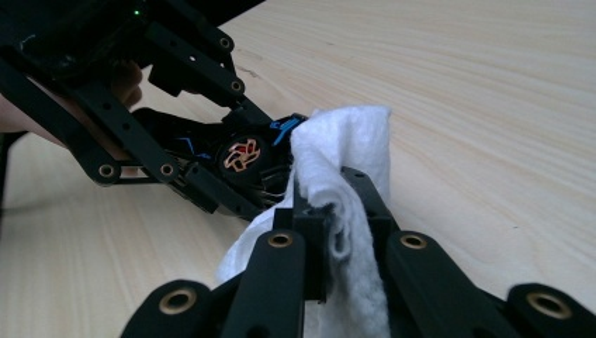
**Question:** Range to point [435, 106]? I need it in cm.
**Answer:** Somewhere near 21.3 centimetres.

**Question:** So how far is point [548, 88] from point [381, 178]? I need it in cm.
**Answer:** Roughly 16.0 centimetres.

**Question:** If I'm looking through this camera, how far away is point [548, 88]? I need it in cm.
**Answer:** Close to 19.5 centimetres.

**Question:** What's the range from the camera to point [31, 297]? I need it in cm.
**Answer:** 19.7 centimetres or so.

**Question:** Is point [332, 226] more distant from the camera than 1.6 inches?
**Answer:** Yes.

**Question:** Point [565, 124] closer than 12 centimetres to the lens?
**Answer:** No.

